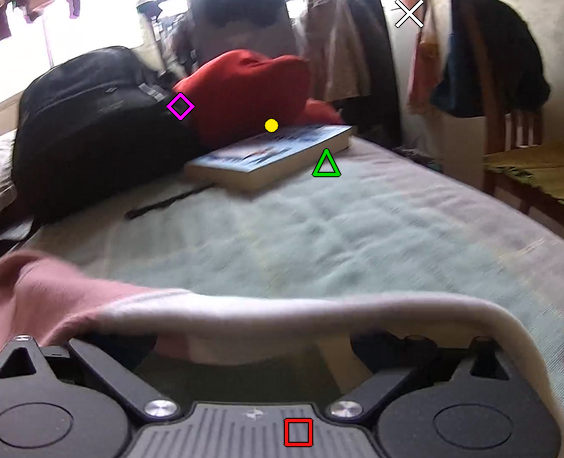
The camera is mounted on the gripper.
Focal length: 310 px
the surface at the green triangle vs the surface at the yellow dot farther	the surface at the yellow dot
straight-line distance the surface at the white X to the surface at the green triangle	1514 mm
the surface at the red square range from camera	50 mm
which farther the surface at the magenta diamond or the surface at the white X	the surface at the white X
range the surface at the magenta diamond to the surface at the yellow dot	251 mm
